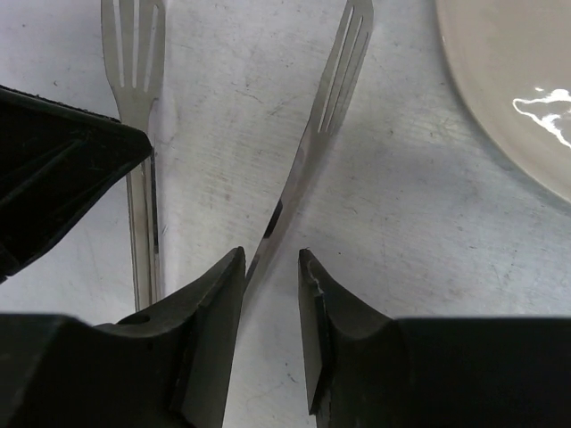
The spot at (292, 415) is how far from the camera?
19.3 centimeters
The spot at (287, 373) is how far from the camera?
19.1 centimeters
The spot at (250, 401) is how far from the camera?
20.3 centimeters
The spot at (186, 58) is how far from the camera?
18.9 centimeters
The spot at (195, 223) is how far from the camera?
20.1 centimeters
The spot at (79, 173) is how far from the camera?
13.6 centimeters
